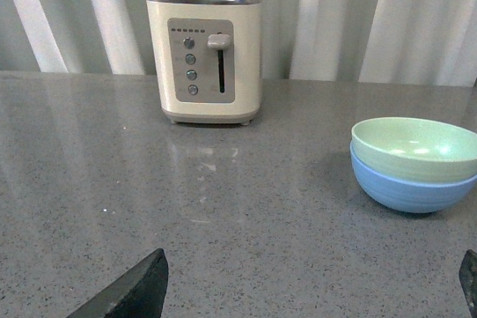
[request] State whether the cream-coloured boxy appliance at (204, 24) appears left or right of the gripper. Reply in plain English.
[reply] To grasp the cream-coloured boxy appliance at (204, 24), the jaws have to slide left.
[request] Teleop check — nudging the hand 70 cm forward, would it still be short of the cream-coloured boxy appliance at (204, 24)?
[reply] No.
